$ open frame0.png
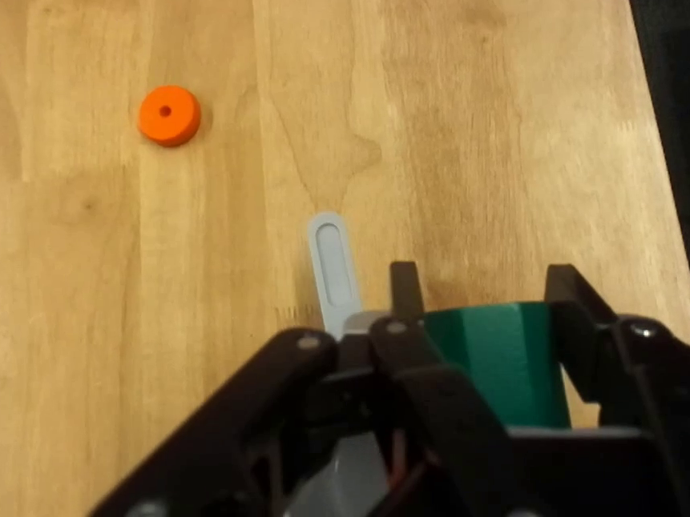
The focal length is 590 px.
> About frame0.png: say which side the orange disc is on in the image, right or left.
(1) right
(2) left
2
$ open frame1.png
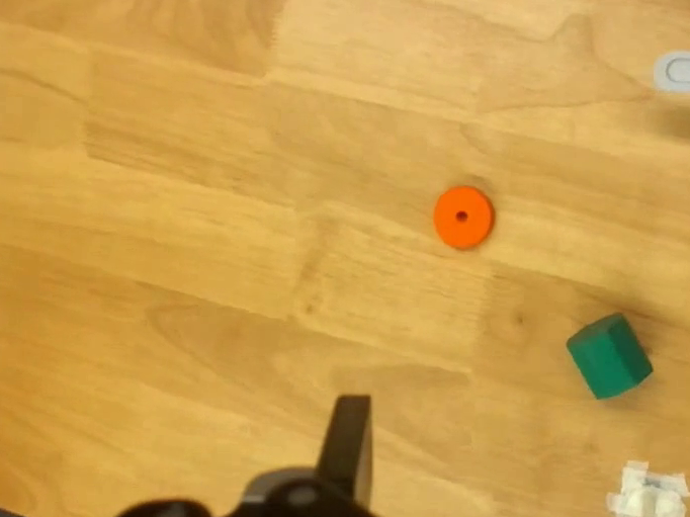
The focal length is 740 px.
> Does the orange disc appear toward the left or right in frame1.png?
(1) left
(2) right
2
